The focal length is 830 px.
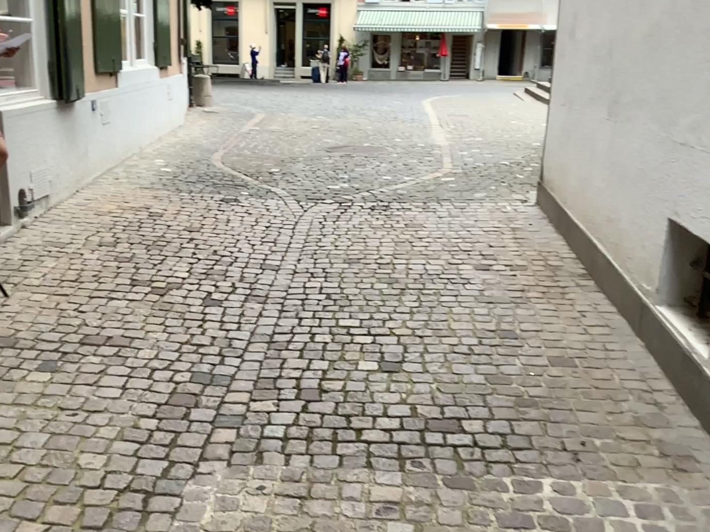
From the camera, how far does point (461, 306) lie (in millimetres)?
4125

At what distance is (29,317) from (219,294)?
949 millimetres

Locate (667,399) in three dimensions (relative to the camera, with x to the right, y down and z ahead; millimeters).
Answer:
(1166, 501, 3170)

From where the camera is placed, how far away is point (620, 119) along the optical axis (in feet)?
13.9

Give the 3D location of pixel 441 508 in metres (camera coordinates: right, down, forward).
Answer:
(0.25, 0.71, 2.42)

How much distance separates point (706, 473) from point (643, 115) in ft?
6.22

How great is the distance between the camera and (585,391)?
3212 mm

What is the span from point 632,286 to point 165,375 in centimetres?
213

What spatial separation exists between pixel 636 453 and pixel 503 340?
1007 mm

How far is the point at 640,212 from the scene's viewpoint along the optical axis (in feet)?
12.8

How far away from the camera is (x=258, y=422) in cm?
291

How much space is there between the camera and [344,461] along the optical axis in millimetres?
2665

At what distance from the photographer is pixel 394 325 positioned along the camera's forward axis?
386cm

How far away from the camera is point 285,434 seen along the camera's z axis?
9.30 ft

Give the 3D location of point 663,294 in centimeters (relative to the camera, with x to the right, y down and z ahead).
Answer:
(126, 12, 347)

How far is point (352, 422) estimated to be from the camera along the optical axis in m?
2.93
